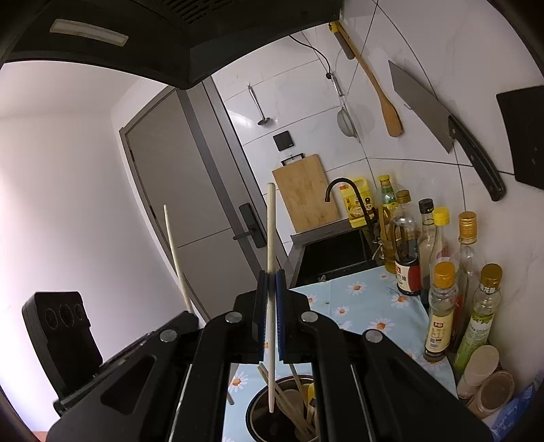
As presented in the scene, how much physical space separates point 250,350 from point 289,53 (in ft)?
4.130

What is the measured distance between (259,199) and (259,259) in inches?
15.23

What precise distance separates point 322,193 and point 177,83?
84.5cm

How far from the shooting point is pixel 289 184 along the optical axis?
1.073 m

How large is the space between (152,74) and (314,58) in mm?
913

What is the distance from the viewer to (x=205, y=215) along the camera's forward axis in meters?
1.311

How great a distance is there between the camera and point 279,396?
0.194 metres

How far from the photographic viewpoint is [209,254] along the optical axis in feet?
4.599

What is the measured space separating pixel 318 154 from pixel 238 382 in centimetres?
100.6

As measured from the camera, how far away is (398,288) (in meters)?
0.456

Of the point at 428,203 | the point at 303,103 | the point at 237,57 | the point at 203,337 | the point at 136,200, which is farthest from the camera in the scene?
the point at 136,200

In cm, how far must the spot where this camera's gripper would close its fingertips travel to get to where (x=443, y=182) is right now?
36.9

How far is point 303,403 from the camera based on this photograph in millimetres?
192

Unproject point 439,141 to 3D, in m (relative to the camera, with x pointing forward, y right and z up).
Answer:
(0.243, 0.285, 0.141)

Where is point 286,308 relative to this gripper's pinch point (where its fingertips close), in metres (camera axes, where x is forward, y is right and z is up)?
(-0.043, 0.006, 0.000)

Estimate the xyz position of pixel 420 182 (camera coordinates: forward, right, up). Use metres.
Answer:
(0.391, 0.355, 0.103)

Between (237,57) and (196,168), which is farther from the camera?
(196,168)

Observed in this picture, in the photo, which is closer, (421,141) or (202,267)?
(421,141)

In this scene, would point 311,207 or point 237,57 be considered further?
point 311,207

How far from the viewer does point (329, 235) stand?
3.418ft

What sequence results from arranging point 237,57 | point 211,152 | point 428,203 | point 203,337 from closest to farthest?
point 203,337 → point 428,203 → point 237,57 → point 211,152

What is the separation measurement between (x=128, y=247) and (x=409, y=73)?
166.6 cm

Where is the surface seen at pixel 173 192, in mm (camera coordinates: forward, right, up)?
(1319, -664, 230)

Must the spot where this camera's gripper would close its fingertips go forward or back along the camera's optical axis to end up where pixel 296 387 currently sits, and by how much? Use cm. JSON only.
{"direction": "forward", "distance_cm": 7.2}

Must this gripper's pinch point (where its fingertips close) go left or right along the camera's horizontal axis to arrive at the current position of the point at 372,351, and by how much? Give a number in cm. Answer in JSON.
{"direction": "right", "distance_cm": 3.4}

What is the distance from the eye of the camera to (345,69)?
21.67 inches

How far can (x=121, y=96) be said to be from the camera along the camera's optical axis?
1.152m
